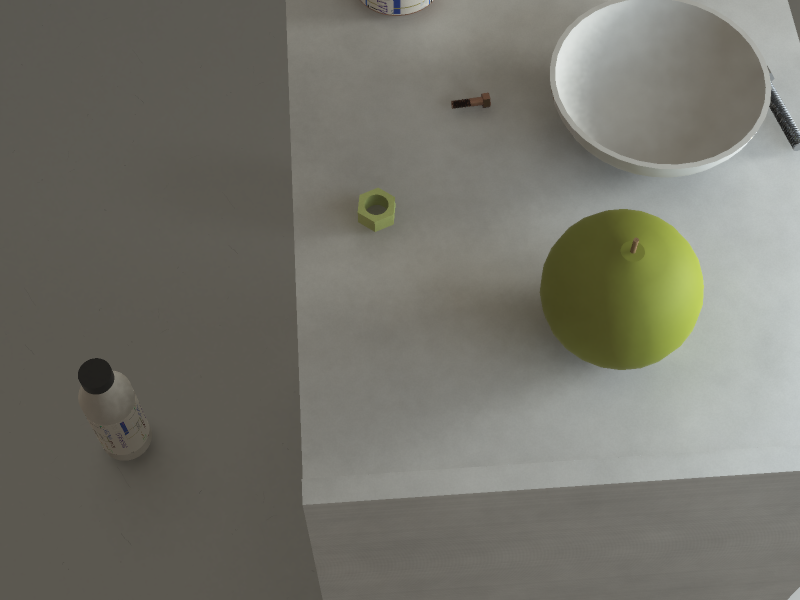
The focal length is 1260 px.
So how far is the nut at (372, 200) from the surface at (286, 288)? (in cm) Digits only.

66.3

What's the depth of the bowl at (659, 86) in this frame? (in cm) Digits only.

72.1

The bolt at (473, 102): less than 30 cm from camera?

No.

How far is it from the bolt at (473, 102) over to the bowl at (659, 86)? (in cm) Digits only.

10.7

Tell me how far into the scene the nut at (372, 200) sits, measured from the camera. (in cm) Digits only.

68.3

What distance is the surface at (140, 447) from the camera at? (in cm) Digits only.

123.4

distance from the surface at (588, 170) to the surface at (140, 447)? (in cm) Digits only.

68.0

How much more distant from the viewpoint is the surface at (794, 16) than the surface at (588, 170)? (in cm) Digits only.

81.5

